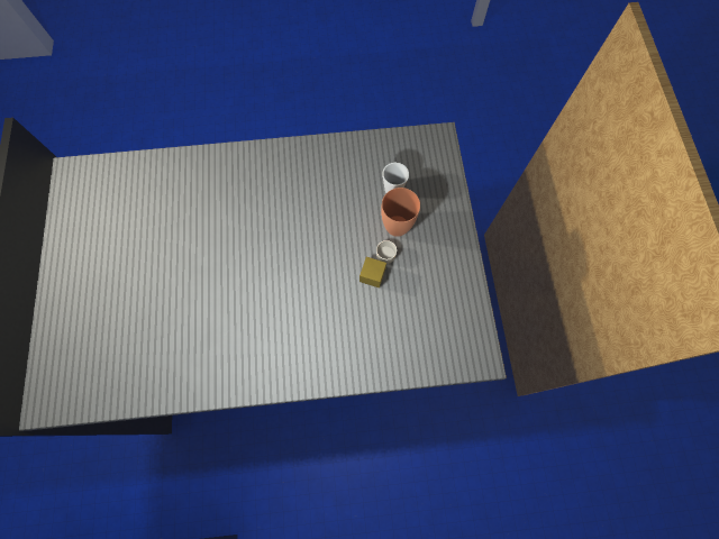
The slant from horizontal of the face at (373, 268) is 0 degrees.
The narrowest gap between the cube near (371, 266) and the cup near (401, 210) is 8.0 cm.
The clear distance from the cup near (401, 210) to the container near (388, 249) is 2.1 cm.
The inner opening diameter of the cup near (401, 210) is 8.6 cm.
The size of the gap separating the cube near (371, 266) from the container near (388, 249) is 1.2 cm.
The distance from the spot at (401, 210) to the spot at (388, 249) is 10.6 cm.
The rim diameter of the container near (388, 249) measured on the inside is 4.7 cm.
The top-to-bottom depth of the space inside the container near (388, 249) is 3.2 cm.
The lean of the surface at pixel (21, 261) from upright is 0 degrees.
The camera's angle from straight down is 19 degrees.
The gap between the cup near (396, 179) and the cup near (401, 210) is 3.1 cm.
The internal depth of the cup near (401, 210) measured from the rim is 11.7 cm.
